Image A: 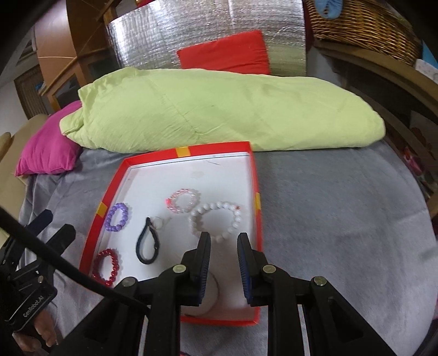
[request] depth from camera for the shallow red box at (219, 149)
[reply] The shallow red box at (219, 149) is at a depth of 29.5 cm.
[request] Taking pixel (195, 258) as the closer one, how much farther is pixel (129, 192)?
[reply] Pixel (129, 192) sits deeper in the scene than pixel (195, 258), by 20.0 cm.
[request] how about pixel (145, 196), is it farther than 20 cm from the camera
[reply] yes
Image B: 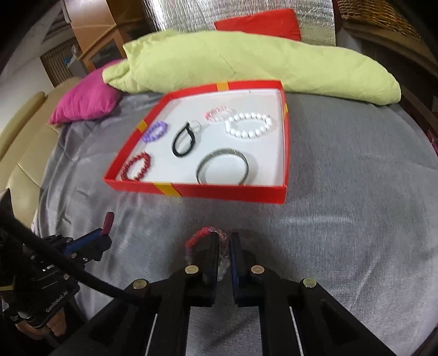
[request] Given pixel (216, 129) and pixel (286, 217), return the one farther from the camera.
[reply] Of pixel (216, 129) and pixel (286, 217), the one farther from the camera is pixel (216, 129).
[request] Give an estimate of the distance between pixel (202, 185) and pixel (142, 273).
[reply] The distance of pixel (202, 185) from pixel (142, 273) is about 11.7 cm.
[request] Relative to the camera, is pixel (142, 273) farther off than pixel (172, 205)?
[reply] no
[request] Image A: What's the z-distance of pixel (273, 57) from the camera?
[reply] From where the picture was taken, pixel (273, 57) is about 57.2 cm away.
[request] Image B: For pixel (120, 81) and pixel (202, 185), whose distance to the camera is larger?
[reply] Of pixel (120, 81) and pixel (202, 185), the one with the larger depth is pixel (120, 81).
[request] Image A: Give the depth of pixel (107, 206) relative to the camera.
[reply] The camera sees pixel (107, 206) at a depth of 26.2 cm.
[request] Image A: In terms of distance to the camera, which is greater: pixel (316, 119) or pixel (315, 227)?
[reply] From the camera's viewpoint, the farther of pixel (316, 119) and pixel (315, 227) is pixel (316, 119).
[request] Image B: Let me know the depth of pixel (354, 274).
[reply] The z-distance from the camera to pixel (354, 274) is 10.5 cm.
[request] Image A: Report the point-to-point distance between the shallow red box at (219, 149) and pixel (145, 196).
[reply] From the shallow red box at (219, 149) to pixel (145, 196) it is 15.6 cm.
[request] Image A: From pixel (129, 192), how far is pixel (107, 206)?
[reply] The segment joining pixel (129, 192) and pixel (107, 206) has a length of 5.3 cm.
